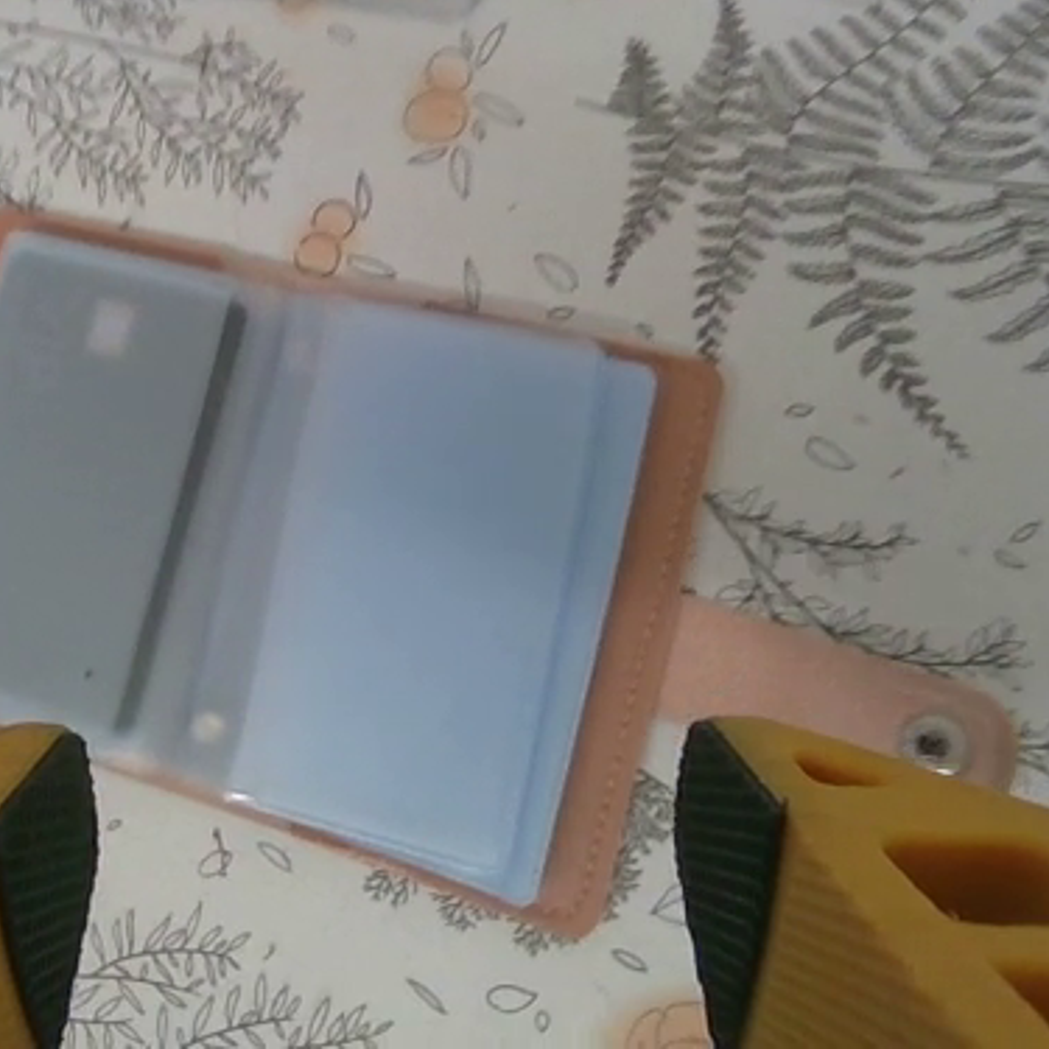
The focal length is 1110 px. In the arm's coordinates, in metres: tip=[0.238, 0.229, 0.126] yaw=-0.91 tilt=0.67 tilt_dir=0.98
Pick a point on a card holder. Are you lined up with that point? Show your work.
Card holder: at (331, 552)
Spot straight below the gripper: (529, 669)
Gap right in the picture ≈ -0.037 m
Gap up in the picture ≈ 0.021 m
Picture right, in the arm's axes = (cos(yaw), sin(yaw)) = (cos(-0.91), sin(-0.91)) = (0.614, -0.790)
Picture up, in the arm's axes = (-sin(yaw), cos(yaw)) = (0.790, 0.614)
Move = gap right × picture right + gap up × picture up = -0.037 × (0.614, -0.790) + 0.021 × (0.790, 0.614) = (-0.006, 0.042) m
New position = tip + move = (0.238, 0.229) + (-0.006, 0.042) = (0.232, 0.271) m
Length of the move = √((-0.006)² + 0.042²) = 0.042 m
Lined up (within 0.02 m)? 0.042 ≥ 0.02, so no
